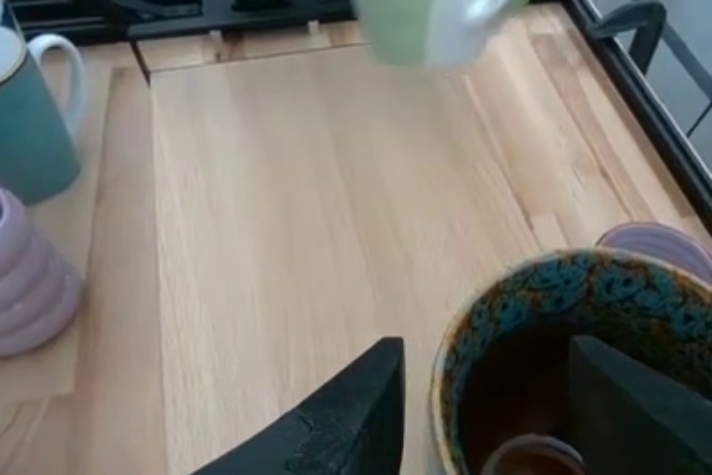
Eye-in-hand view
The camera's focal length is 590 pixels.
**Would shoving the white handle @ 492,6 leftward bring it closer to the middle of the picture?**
Yes

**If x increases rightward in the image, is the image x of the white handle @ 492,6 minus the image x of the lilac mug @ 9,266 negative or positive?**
Positive

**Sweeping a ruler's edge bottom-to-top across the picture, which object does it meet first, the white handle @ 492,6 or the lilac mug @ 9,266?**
The lilac mug

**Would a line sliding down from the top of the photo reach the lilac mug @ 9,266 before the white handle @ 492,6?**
No

